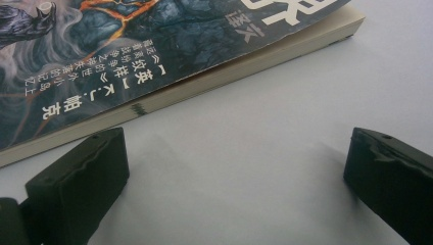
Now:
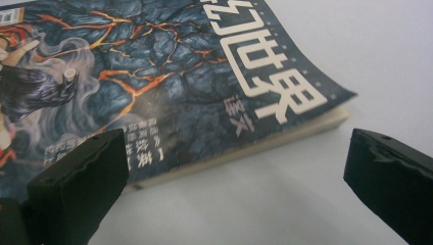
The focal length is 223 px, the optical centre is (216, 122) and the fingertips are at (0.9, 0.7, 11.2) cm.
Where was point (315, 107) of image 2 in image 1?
[329, 5]
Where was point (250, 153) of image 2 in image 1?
[261, 69]
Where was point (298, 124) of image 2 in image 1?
[313, 21]
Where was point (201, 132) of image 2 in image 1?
[205, 44]
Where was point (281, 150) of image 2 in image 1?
[294, 63]
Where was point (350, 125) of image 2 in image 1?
[365, 34]
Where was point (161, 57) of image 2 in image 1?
out of view
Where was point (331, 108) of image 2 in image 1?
[348, 2]
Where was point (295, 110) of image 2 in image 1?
[307, 12]
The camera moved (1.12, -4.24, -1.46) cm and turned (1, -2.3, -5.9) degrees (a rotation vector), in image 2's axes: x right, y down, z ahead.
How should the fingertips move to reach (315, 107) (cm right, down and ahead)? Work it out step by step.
Match in image 1: (329, 5)
Lens distortion: small
Corrected for the turn = (329, 5) rotated by (-1, 2.3, 5.9) degrees = (351, 20)
Disparity in y = 20 - 107 = -87 px
Pixels from centre = 20 - 122 = -102 px
Depth = (focal length * move down - pixels from centre * move ahead) / disparity = (223 * (-4.24) - (-102) * (-1.46)) / (-87) = (-945.52 - 148.92) / (-87) = -1094.44 / (-87) = 12.6 cm
Right of the camera = (x - centre x) * depth / focal length = (315 - 216) * 12.6 / 223 = 5.6 cm
Down from the camera = (y - centre y) * depth / focal length = (107 - 122) * 12.6 / 223 = -0.8 cm
From the fingertips = (right, down, depth) - fingertips = (5.6, -0.8, 12.6) - (0.9, 0.7, 11.2) = (4.7, -1.5, 1.4) cm
Between the fingers? no
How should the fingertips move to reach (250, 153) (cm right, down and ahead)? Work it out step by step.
Match in image 1: (261, 69)
Lens distortion: small
Corrected for the turn = (261, 69) rotated by (-1, 2.3, 5.9) degrees = (275, 78)
Disparity in y = 78 - 153 = -75 px
Pixels from centre = 78 - 122 = -44 px
Depth = (focal length * move down - pixels from centre * move ahead) / disparity = (223 * (-4.24) - (-44) * (-1.46)) / (-75) = (-945.52 - 64.24) / (-75) = -1009.76 / (-75) = 13.5 cm
Right of the camera = (x - centre x) * depth / focal length = (250 - 216) * 13.5 / 223 = 2.1 cm
Down from the camera = (y - centre y) * depth / focal length = (153 - 122) * 13.5 / 223 = 1.9 cm
From the fingertips = (right, down, depth) - fingertips = (2.1, 1.9, 13.5) - (0.9, 0.7, 11.2) = (1.2, 1.2, 2.3) cm
Between the fingers? no
